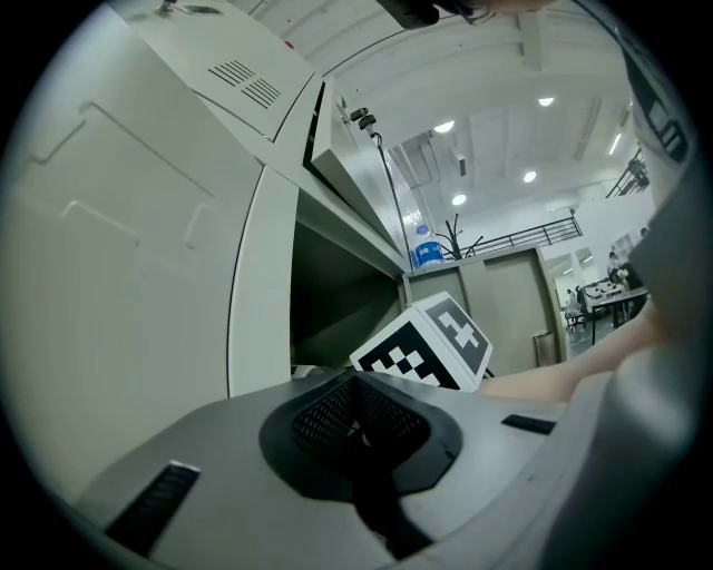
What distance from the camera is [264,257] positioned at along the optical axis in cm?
7.9

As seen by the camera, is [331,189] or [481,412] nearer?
[481,412]

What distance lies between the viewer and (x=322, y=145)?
0.118 metres

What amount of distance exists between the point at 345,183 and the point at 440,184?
5296 millimetres

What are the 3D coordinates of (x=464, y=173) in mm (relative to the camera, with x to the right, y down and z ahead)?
(2769, -2929, 3452)

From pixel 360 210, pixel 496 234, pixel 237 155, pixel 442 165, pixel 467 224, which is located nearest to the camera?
pixel 237 155

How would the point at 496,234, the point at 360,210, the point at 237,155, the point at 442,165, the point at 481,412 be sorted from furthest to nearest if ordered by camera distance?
the point at 496,234
the point at 442,165
the point at 360,210
the point at 237,155
the point at 481,412

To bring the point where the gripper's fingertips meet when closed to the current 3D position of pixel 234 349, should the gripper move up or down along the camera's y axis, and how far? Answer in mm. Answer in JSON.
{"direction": "up", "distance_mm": 28}

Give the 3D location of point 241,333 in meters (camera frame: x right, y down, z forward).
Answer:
(-0.048, 0.020, 0.061)

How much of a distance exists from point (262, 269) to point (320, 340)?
418mm

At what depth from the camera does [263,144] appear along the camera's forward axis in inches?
3.46

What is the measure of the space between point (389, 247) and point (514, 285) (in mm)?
222

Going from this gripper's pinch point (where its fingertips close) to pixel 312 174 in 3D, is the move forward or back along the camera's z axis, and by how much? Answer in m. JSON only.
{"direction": "forward", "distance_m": 0.021}

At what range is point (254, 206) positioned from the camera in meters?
0.078

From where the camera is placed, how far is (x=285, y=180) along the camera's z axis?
3.99 inches

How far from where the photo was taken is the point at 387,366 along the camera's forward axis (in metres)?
0.106

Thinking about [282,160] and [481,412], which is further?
[282,160]

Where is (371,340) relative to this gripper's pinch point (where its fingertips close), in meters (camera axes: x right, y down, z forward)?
(0.002, -0.015, 0.006)

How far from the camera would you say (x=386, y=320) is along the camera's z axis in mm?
352

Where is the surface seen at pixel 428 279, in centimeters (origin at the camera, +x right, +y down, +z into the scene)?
(12.9, -1.0, 29.3)

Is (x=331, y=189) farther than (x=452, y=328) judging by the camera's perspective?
Yes

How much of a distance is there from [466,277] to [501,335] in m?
0.111

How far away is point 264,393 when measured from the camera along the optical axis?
0.203 ft

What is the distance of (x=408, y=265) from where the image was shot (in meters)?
0.339

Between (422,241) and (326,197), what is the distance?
31.9cm

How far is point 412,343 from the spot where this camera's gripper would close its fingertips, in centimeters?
3.3

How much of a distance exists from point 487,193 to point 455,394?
241.99 inches
